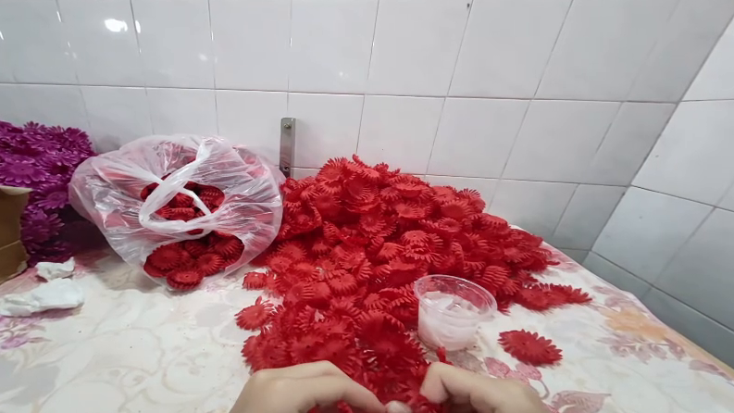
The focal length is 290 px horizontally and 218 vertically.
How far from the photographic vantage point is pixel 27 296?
10.31 inches

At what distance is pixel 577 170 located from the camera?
68.4 cm

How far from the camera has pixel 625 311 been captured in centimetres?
43.2

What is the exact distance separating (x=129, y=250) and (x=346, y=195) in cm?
29.2

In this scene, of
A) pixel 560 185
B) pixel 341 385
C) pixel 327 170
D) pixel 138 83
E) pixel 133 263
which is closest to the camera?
pixel 341 385

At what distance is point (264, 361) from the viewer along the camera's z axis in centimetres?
24.1

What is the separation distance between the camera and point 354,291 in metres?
0.356

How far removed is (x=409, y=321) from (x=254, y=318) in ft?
0.525

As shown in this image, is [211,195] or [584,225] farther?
[584,225]

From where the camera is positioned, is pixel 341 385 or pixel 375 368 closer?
pixel 341 385

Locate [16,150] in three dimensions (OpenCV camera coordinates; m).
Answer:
(-0.530, -0.112, 0.341)

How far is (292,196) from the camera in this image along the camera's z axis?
469 mm

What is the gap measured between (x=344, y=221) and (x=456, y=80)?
39.7cm

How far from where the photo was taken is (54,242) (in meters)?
0.364

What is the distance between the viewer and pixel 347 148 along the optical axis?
60.6 cm

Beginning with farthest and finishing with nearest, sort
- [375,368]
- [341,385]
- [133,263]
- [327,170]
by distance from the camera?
[327,170], [133,263], [375,368], [341,385]

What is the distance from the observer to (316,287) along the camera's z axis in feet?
1.120

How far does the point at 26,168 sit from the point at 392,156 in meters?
0.609

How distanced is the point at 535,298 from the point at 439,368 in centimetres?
24.6

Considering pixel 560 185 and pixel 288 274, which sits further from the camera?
pixel 560 185

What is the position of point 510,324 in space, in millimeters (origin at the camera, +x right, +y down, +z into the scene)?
(150, 171, 373)

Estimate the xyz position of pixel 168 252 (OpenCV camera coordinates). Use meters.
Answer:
(-0.258, 0.081, 0.343)

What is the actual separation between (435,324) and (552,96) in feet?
1.828
